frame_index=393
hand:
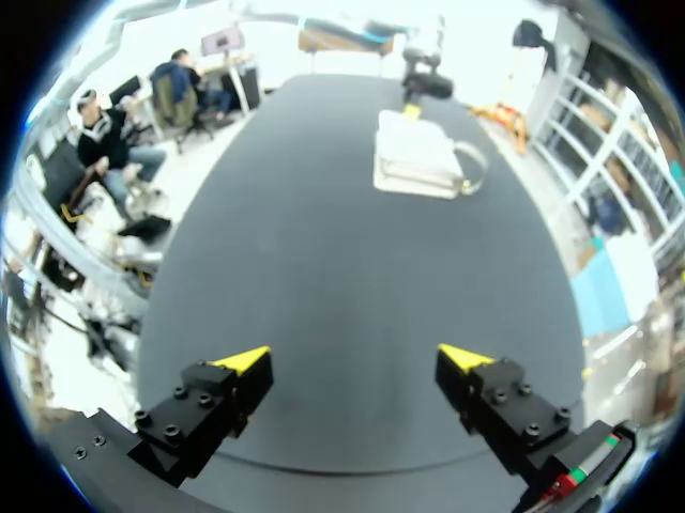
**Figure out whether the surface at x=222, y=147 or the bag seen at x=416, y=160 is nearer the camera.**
bag seen at x=416, y=160

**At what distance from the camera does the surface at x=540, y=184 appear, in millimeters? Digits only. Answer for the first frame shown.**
1821

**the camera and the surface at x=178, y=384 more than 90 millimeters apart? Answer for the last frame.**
yes

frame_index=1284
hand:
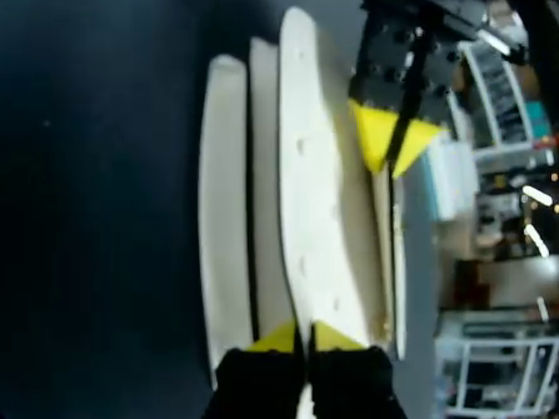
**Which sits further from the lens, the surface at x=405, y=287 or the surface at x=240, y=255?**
surface at x=405, y=287

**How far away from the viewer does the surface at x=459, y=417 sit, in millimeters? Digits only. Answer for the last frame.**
2191

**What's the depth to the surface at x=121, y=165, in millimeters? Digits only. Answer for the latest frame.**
105

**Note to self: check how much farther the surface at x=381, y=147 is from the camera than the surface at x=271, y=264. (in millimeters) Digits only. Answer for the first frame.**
53

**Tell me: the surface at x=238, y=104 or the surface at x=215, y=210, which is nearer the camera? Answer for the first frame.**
surface at x=215, y=210

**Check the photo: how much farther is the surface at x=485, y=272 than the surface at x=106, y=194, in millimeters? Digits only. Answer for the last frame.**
2963

